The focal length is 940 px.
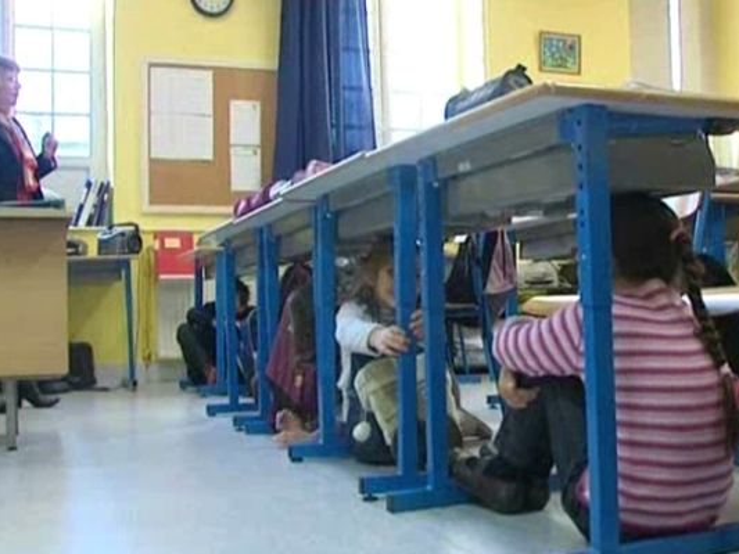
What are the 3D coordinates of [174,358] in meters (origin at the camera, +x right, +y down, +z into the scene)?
(-1.09, 0.45, 5.26)

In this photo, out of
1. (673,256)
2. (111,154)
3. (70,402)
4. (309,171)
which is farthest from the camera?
(111,154)

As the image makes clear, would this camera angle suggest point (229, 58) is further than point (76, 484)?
Yes

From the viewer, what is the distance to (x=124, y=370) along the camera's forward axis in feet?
17.0

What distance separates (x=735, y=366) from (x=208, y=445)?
1468 mm

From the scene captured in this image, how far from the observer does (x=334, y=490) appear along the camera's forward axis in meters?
1.98

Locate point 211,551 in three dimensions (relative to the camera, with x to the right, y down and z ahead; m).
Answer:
(-0.25, 0.44, 1.51)

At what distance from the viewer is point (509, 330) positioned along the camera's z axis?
1422 millimetres

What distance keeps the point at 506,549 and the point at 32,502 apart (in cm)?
103

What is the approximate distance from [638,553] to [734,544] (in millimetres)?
189

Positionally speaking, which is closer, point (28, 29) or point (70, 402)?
point (70, 402)

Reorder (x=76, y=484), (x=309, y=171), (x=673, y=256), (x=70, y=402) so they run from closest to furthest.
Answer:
(x=673, y=256)
(x=76, y=484)
(x=309, y=171)
(x=70, y=402)

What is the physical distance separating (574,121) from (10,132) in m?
3.04

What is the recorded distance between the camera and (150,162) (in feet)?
17.1

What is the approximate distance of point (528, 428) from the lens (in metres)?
1.63

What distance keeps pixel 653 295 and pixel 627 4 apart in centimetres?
537

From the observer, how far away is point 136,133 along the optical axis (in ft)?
17.2

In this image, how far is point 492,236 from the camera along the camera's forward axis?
11.5 ft

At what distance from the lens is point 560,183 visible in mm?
1402

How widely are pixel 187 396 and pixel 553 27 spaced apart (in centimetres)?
348

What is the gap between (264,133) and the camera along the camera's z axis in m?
5.41

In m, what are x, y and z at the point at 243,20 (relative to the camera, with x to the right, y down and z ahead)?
(-0.73, -1.49, 5.43)
